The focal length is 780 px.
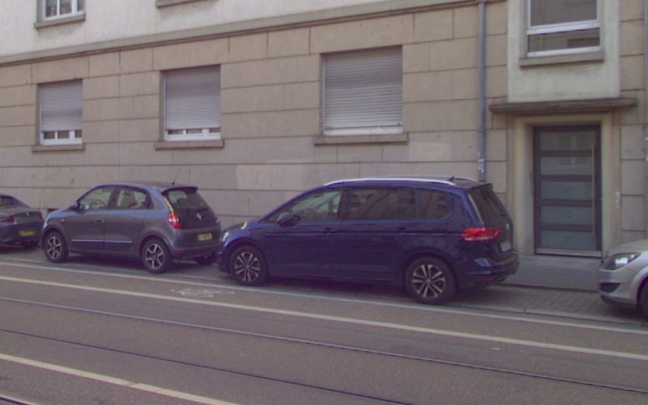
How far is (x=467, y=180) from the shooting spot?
11.9 metres

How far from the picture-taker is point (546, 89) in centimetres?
1417

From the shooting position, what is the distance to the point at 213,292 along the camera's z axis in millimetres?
11172

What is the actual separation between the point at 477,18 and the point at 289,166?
14.8 feet

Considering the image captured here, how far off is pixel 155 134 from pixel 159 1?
121 inches

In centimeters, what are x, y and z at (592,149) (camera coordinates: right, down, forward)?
(437, -89, 1432)

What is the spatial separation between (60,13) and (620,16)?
13.1 meters

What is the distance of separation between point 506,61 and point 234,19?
5.70m

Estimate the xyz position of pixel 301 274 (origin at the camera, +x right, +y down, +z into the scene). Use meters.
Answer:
(-0.36, 1.01, 11.67)

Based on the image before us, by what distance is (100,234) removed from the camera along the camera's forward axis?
13.6 metres

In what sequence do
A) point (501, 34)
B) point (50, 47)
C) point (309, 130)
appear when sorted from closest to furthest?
point (501, 34) < point (309, 130) < point (50, 47)

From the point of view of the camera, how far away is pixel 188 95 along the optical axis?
17586mm

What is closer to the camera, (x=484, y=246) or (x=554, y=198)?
(x=484, y=246)

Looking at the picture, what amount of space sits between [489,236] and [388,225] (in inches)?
50.1

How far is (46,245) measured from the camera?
14.3 m

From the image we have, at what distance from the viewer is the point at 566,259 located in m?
14.1

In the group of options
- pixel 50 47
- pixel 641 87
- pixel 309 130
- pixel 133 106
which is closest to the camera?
pixel 641 87

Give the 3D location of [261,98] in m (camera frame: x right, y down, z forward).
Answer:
(-1.32, -2.12, 16.50)

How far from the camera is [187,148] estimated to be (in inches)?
682

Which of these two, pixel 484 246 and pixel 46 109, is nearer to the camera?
pixel 484 246

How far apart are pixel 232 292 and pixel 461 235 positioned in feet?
10.5

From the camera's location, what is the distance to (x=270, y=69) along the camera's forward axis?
644 inches

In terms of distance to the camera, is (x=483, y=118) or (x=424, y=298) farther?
(x=483, y=118)
